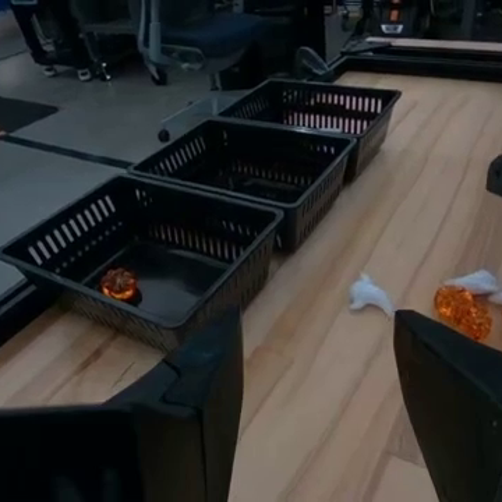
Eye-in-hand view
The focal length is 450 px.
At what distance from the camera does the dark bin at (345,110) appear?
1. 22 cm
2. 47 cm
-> 2.
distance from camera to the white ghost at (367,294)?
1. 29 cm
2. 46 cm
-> 1.
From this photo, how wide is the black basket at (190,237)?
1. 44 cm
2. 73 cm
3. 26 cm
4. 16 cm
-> 4.
